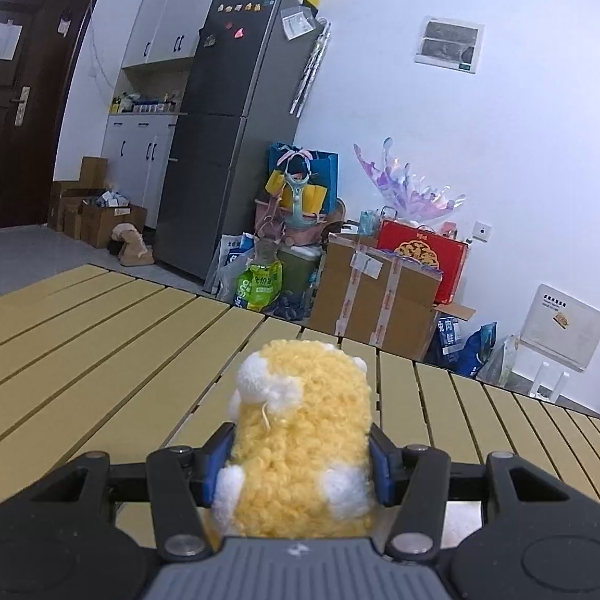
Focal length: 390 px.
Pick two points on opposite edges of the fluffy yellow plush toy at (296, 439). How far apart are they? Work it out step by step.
Actual size ≈ 4.3 cm
Endpoints: (235, 439), (368, 439)
Apparent size = 368 - 235 = 133 px
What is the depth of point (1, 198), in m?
2.223
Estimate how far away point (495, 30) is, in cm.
146.3
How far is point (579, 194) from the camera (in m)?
1.521
